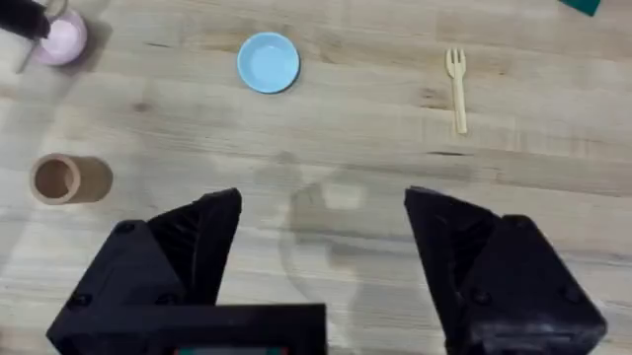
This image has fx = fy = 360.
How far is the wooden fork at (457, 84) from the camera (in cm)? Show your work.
Actual span ≈ 11.5 cm
Edge pixels: (454, 47), (461, 133)
Apparent span = √((461 − 454)² + (133 − 47)²) = 86 px
Depth = focal length × actual span / apparent span = 360 × 11.5 / 86 = 48.1 cm
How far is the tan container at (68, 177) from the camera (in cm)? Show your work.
Actual span ≈ 5.5 cm
Edge pixels: (71, 155), (71, 203)
Apparent span = 203 − 155 = 48 px
Depth = focal length × actual span / apparent span = 360 × 5.5 / 48 = 41.2 cm
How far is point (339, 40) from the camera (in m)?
0.48
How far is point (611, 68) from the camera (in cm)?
49.1
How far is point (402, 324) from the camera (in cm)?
46.8
